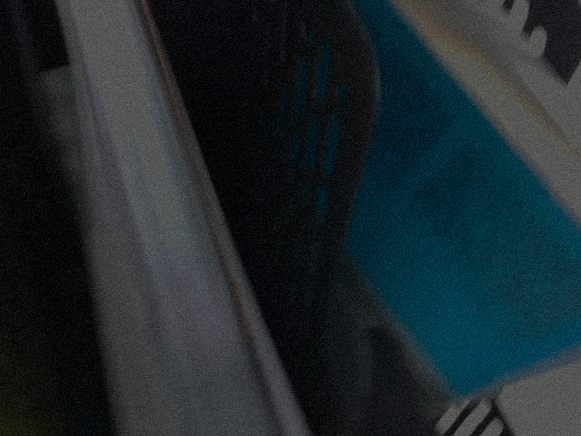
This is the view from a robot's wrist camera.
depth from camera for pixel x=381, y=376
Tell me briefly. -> 0.087 m.
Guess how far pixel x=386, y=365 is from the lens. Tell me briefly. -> Roughly 0.092 m from the viewpoint.
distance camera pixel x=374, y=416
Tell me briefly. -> Looks like 0.076 m.
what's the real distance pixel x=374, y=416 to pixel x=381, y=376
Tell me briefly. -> Roughly 0.012 m in a straight line.
